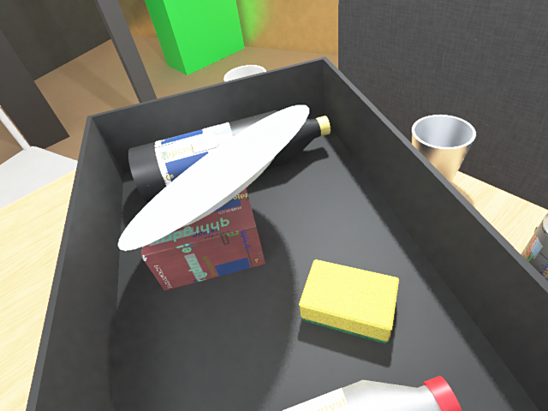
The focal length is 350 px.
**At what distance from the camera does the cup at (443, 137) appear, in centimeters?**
50.0cm

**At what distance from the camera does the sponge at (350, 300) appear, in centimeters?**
36.7cm

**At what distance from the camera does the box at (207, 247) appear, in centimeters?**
40.9cm

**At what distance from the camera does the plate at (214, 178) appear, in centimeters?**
42.7cm

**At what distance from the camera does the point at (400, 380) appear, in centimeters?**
34.2cm

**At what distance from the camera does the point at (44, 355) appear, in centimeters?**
28.1cm

